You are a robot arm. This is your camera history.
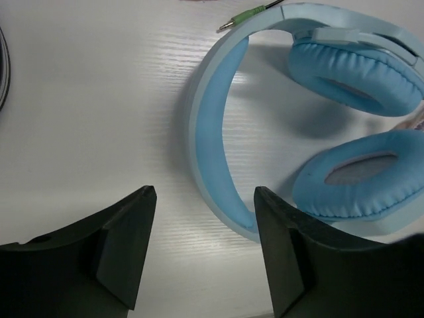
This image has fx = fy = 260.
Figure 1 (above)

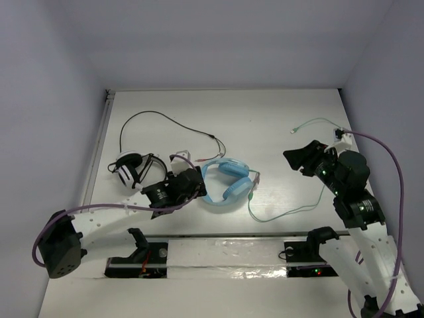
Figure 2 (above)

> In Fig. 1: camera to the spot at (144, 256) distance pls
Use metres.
0.13 m
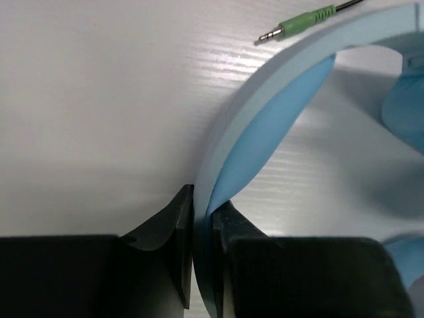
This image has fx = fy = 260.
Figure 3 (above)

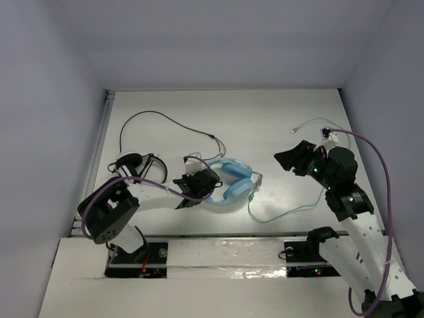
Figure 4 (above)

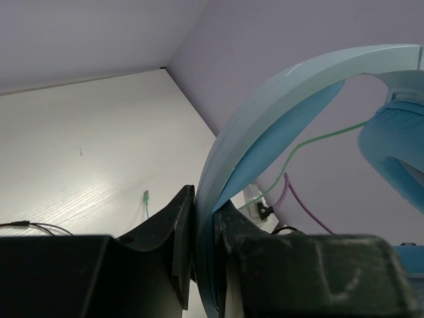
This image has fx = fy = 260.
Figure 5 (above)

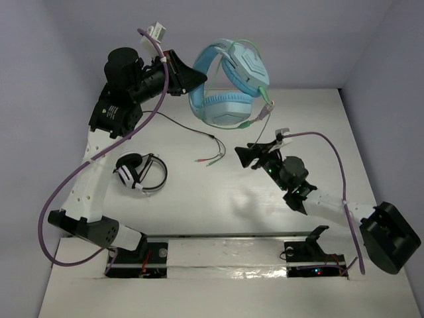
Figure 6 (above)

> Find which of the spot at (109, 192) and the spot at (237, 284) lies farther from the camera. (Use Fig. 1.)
the spot at (237, 284)
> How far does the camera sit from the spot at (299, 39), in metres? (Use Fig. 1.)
0.19 m
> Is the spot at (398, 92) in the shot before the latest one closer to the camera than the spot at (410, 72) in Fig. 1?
yes
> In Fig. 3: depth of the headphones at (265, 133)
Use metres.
0.10 m
